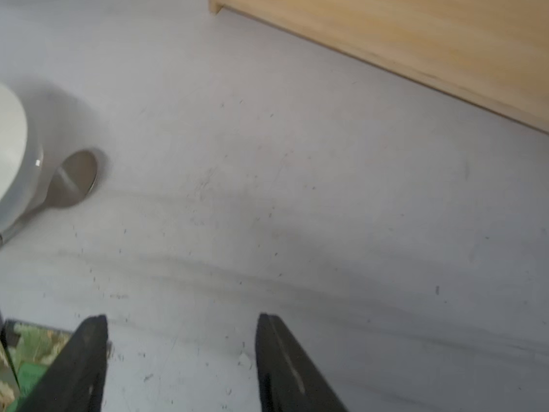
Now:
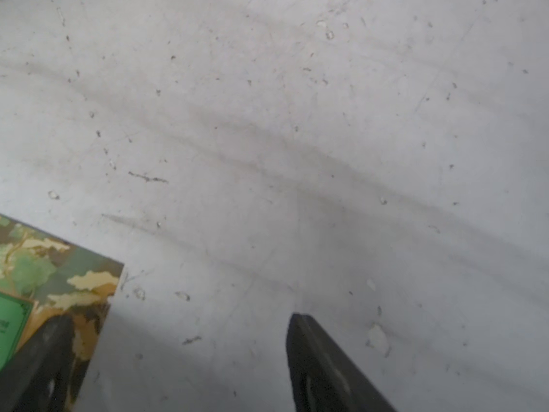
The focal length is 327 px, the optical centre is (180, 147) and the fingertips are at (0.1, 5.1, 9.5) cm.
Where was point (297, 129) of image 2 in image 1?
[190, 253]
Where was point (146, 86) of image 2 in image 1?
[114, 249]
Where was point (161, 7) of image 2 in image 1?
[117, 206]
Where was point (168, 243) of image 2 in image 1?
[132, 328]
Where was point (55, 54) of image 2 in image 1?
[71, 243]
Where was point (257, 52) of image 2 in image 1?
[166, 217]
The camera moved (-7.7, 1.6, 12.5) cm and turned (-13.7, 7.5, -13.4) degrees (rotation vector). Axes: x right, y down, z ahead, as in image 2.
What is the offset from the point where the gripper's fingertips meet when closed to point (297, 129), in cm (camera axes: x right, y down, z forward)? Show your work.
Same point in image 1: (190, 253)
Lens distortion: small
With the camera's turn undone = (190, 253) rotated by (13.7, -7.5, 13.4) degrees = (133, 167)
Parallax in x = 133 − 297 = -164 px
Pixels from centre = 133 − 180 = -47 px
Depth = (focal length × move right − pixels from centre × move ahead) / parallax = (327 × (-7.7) − (-47) × 12.5) / (-164) = (-2517.9 − (-587.5)) / (-164) = -1930.4 / (-164) = 11.8 cm
Right of the camera = (x − centre x) × depth / focal length = (297 − 180) × 11.8 / 327 = 4.2 cm
Down from the camera = (y − centre y) × depth / focal length = (129 − 147) × 11.8 / 327 = -0.6 cm
Offset = (right, down, depth) − fingertips = (4.2, -0.6, 11.8) − (0.1, 5.1, 9.5) = (4.1, -5.7, 2.3) cm
Between the fingers? no
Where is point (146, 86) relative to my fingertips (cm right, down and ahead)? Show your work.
Same point in image 1: (114, 249)
Lens distortion: small
With the camera's turn undone = (114, 249) rotated by (13.7, -7.5, 13.4) degrees = (59, 148)
Parallax in x = 59 − 146 = -87 px
Pixels from centre = 59 − 180 = -121 px
Depth = (focal length × move right − pixels from centre × move ahead) / parallax = (327 × (-7.7) − (-121) × 12.5) / (-87) = (-2517.9 − (-1512.5)) / (-87) = -1005.4 / (-87) = 11.6 cm
Right of the camera ≈ -1.2 cm
Down from the camera ≈ -2.0 cm
Offset = (right, down, depth) − fingertips = (-1.2, -2.0, 11.6) − (0.1, 5.1, 9.5) = (-1.3, -7.1, 2.1) cm
Between the fingers? no
